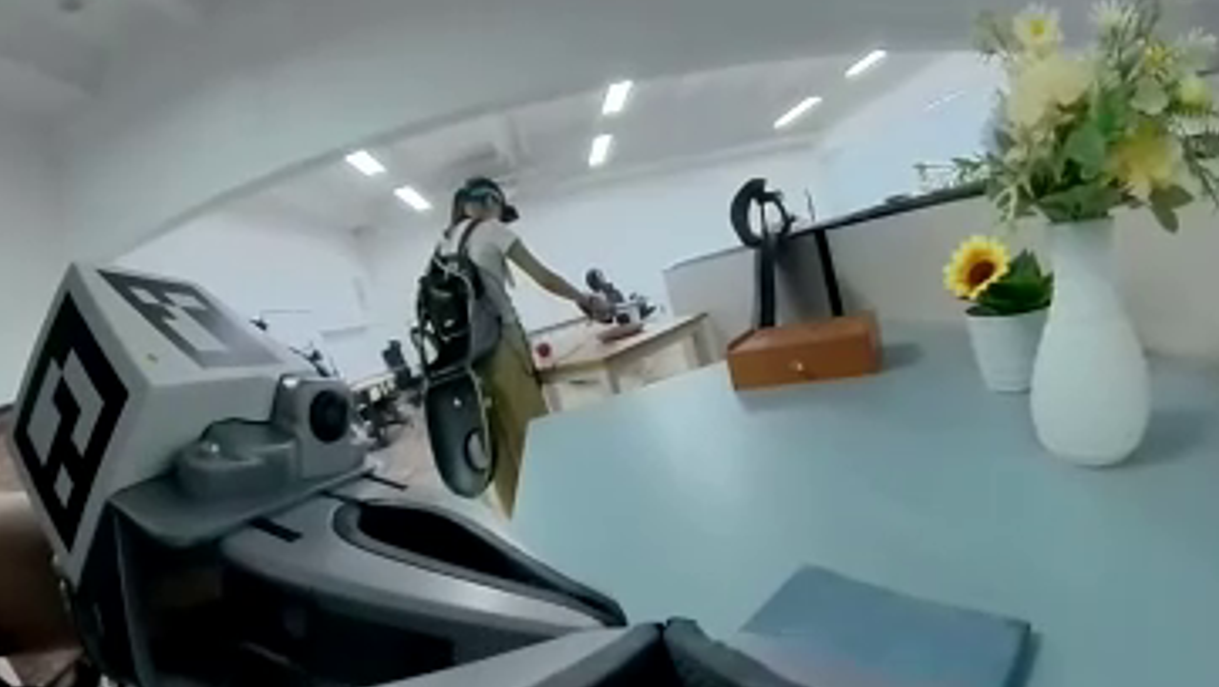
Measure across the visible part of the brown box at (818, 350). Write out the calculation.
Physical size ≈ 24.3 cm
Edges: (727, 364), (877, 342)
Size in pixels = √((877 − 727)² + (364 − 342)²) = 152 px
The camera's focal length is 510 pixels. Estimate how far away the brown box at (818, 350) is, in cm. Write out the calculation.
Distance = focal length × physical size ÷ size in pixels = 510 × 24.3 ÷ 152 = 81.5 cm
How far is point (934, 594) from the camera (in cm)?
28.5
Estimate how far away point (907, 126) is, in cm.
425.5
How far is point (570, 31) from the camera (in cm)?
242.8
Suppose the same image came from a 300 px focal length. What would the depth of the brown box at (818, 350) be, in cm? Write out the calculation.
Distance = focal length × physical size ÷ size in pixels = 300 × 24.3 ÷ 152 = 48.0 cm
